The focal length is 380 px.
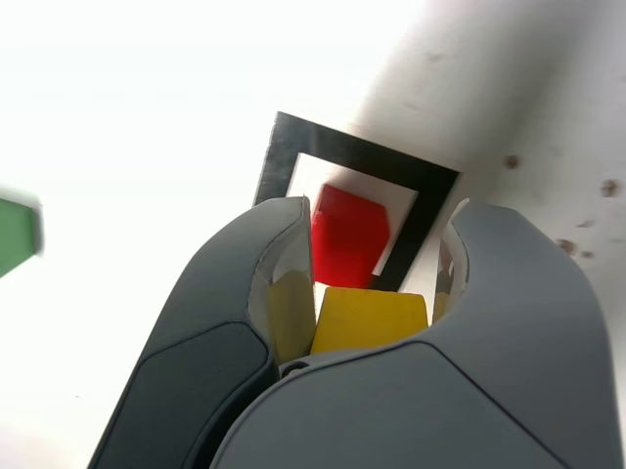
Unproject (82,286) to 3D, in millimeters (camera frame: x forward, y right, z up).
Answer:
(279, -168, -38)

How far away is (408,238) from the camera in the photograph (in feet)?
0.761

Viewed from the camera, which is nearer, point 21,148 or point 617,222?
point 617,222

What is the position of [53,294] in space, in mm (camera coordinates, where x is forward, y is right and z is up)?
(286, -194, -45)

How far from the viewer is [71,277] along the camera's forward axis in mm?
276

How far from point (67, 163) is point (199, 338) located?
21.6 centimetres

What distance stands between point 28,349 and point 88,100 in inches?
9.07

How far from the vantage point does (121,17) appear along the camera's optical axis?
193 millimetres

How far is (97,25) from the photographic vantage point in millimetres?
196

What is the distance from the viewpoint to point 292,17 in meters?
0.184

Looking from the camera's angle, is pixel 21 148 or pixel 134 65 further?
pixel 21 148

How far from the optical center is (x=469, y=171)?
0.209m

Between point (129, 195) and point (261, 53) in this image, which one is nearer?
point (261, 53)

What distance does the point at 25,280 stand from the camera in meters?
0.283

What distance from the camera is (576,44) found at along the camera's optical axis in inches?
6.95

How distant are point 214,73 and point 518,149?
0.166 metres

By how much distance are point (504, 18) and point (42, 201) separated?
287mm
